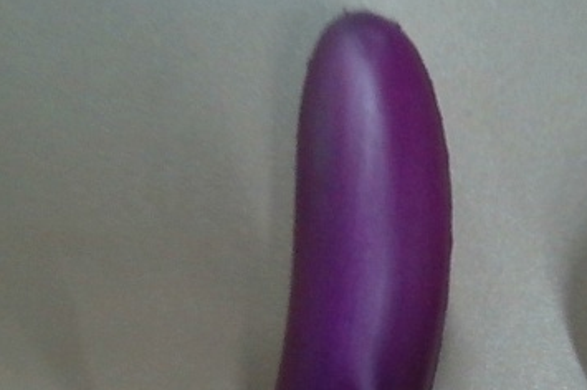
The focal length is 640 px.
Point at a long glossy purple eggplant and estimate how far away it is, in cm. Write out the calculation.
Position in the image: (372, 200)
Edge pixels: (285, 346), (433, 372)
Apparent size = √((433 - 285)² + (372 - 346)²) = 150 px
Actual size ≈ 3.7 cm
Depth = focal length × actual size / apparent size = 640 × 3.7 / 150 = 15.8 cm
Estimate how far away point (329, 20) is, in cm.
17.4
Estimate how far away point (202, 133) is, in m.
0.179
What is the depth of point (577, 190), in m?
0.172
